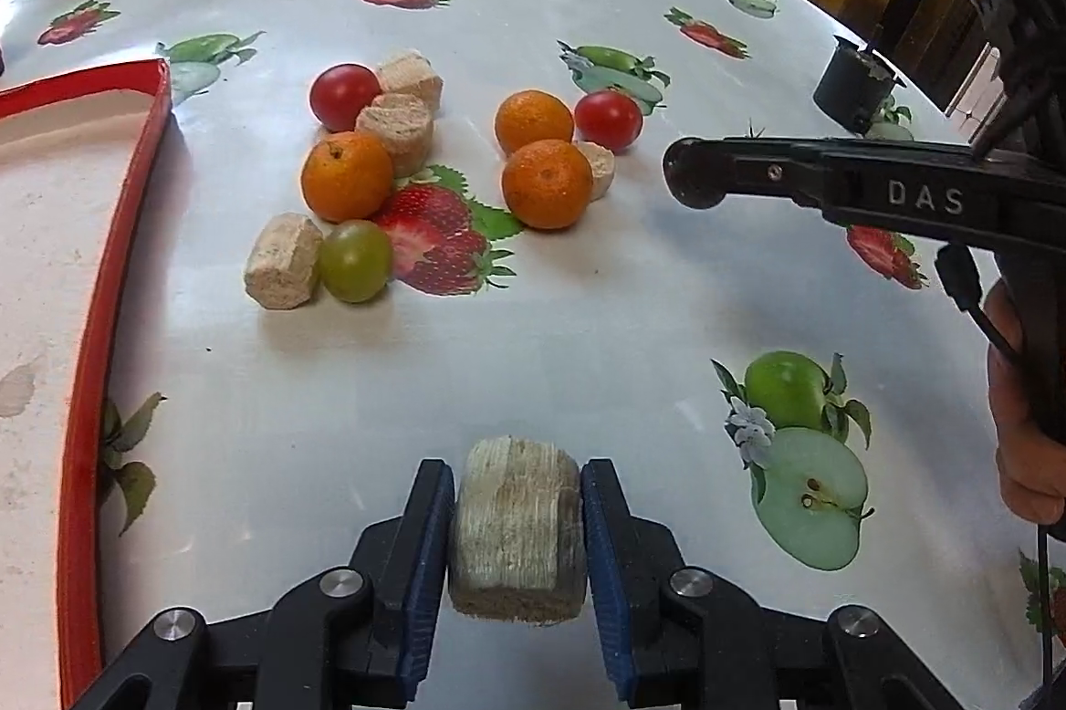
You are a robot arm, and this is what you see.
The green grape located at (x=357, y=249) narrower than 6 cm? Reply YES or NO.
YES
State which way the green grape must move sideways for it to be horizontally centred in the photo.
Right
